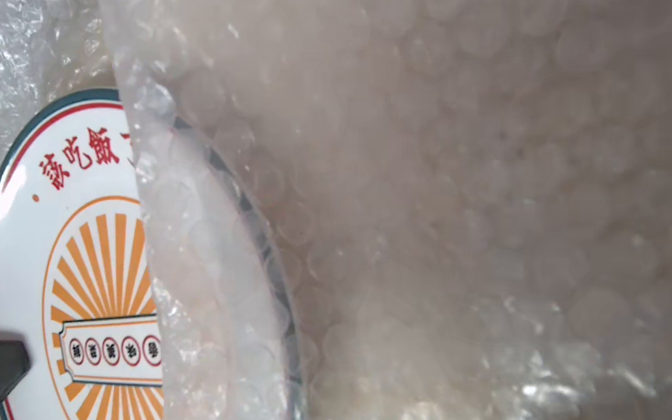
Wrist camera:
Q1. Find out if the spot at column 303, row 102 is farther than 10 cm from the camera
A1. yes

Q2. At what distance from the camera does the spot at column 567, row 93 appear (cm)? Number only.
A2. 10.7

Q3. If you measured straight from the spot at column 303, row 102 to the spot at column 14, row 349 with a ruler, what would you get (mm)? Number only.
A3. 183

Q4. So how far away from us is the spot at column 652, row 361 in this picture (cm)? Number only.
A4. 10.2

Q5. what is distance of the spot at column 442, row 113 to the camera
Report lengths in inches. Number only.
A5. 4.6

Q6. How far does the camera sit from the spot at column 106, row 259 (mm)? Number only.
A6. 179

